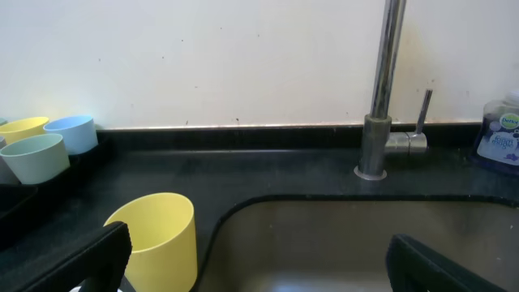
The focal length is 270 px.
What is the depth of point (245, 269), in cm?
28.4
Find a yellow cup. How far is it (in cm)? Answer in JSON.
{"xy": [154, 235], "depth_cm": 26.4}
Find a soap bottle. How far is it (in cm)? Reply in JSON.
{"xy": [499, 133], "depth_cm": 40.1}
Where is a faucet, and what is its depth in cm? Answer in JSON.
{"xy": [385, 89], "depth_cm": 36.7}
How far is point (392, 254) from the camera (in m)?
0.095
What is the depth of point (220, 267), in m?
0.287
